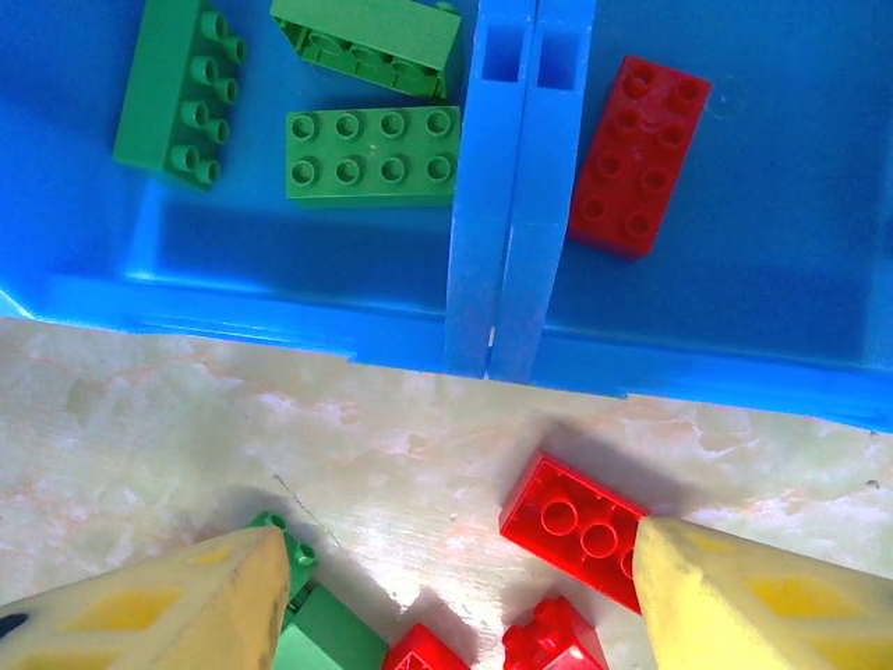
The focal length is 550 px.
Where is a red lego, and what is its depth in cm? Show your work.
Pixel: (572, 528)
Opposite edges: (565, 571), (611, 491)
Span in the image = sqrt((611 - 565)^2 + (571 - 491)^2) = 92 px
Physical span: about 3.3 cm
Distance = focal length * physical span / span in the image = 550 * 3.3 / 92 = 19.7 cm
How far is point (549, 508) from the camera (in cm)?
19.4
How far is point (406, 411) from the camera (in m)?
0.216
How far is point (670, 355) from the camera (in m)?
0.156
